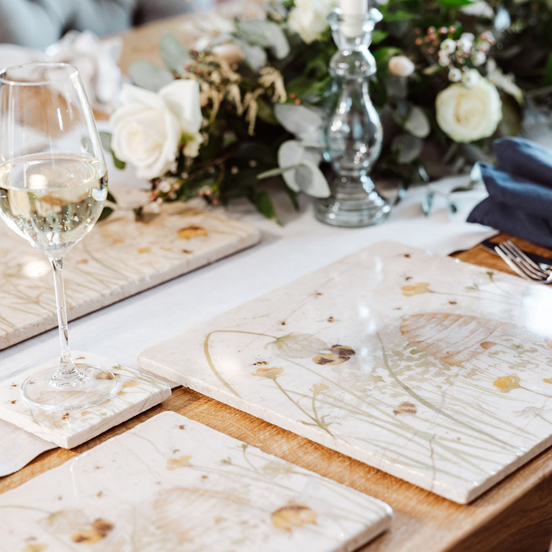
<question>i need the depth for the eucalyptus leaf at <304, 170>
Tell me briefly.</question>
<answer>1.092 metres, roughly.</answer>
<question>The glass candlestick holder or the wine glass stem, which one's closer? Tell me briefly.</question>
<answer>Going with the wine glass stem.</answer>
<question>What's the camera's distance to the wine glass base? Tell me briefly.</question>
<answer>Its depth is about 0.774 metres.</answer>
